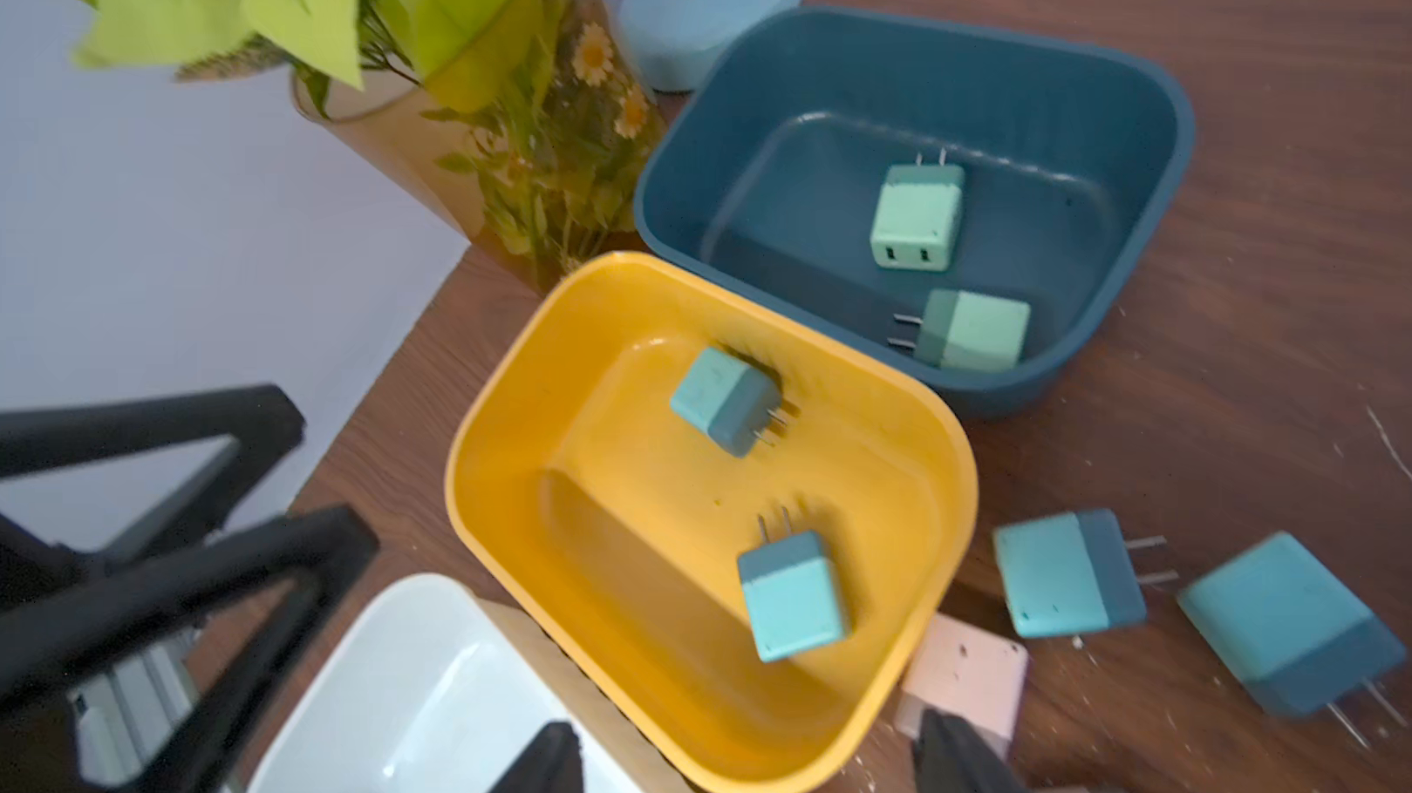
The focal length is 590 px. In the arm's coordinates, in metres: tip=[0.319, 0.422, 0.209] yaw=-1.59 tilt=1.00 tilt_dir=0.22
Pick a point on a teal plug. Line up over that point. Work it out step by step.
Teal plug: pixel (974, 328)
Going straight down, the gripper lands at: (883, 758)
Offset right in the image ≈ 0.068 m
Offset up in the image ≈ 0.170 m
Image right, in the arm's axes = (cos(yaw), sin(yaw)) = (cos(-1.59), sin(-1.59)) = (-0.019, -1.000)
Image up, in the arm's axes = (-sin(yaw), cos(yaw)) = (1.000, -0.019)
Move = offset right × image right + offset up × image up = 0.068 × (-0.019, -1.000) + 0.170 × (1.000, -0.019) = (0.169, -0.071) m
New position = tip + move = (0.319, 0.422) + (0.169, -0.071) = (0.488, 0.351) m
Length of the move = √(0.169² + (-0.071)²) = 0.183 m
Lined up before moving (within 0.02 m)? 0.183 ≥ 0.02, so no
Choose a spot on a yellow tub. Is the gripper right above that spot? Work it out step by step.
Yellow tub: pixel (602, 506)
Going straight down, the gripper lands at: (883, 758)
Offset right in the image ≈ -0.146 m
Offset up in the image ≈ 0.121 m
Image right, in the arm's axes = (cos(yaw), sin(yaw)) = (cos(-1.59), sin(-1.59)) = (-0.019, -1.000)
Image up, in the arm's axes = (-sin(yaw), cos(yaw)) = (1.000, -0.019)
Move = offset right × image right + offset up × image up = -0.146 × (-0.019, -1.000) + 0.121 × (1.000, -0.019) = (0.124, 0.144) m
New position = tip + move = (0.319, 0.422) + (0.124, 0.144) = (0.443, 0.566) m
Length of the move = √(0.124² + 0.144²) = 0.190 m
Lined up (within 0.02 m)? 0.190 ≥ 0.02, so no
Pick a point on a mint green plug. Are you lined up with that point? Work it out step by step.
Mint green plug: pixel (916, 223)
Going straight down, the gripper lands at: (883, 758)
Offset right in the image ≈ 0.050 m
Offset up in the image ≈ 0.228 m
Image right, in the arm's axes = (cos(yaw), sin(yaw)) = (cos(-1.59), sin(-1.59)) = (-0.019, -1.000)
Image up, in the arm's axes = (-sin(yaw), cos(yaw)) = (1.000, -0.019)
Move = offset right × image right + offset up × image up = 0.050 × (-0.019, -1.000) + 0.228 × (1.000, -0.019) = (0.227, -0.054) m
New position = tip + move = (0.319, 0.422) + (0.227, -0.054) = (0.546, 0.368) m
Length of the move = √(0.227² + (-0.054)²) = 0.233 m
Lined up (within 0.02 m)? 0.233 ≥ 0.02, so no
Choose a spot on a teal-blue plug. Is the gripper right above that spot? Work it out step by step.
Teal-blue plug: pixel (787, 579)
Going straight down, the gripper lands at: (883, 758)
Offset right in the image ≈ -0.029 m
Offset up in the image ≈ 0.065 m
Image right, in the arm's axes = (cos(yaw), sin(yaw)) = (cos(-1.59), sin(-1.59)) = (-0.019, -1.000)
Image up, in the arm's axes = (-sin(yaw), cos(yaw)) = (1.000, -0.019)
Move = offset right × image right + offset up × image up = -0.029 × (-0.019, -1.000) + 0.065 × (1.000, -0.019) = (0.066, 0.028) m
New position = tip + move = (0.319, 0.422) + (0.066, 0.028) = (0.385, 0.450) m
Length of the move = √(0.066² + 0.028²) = 0.072 m
Lined up (within 0.02 m)? 0.072 ≥ 0.02, so no
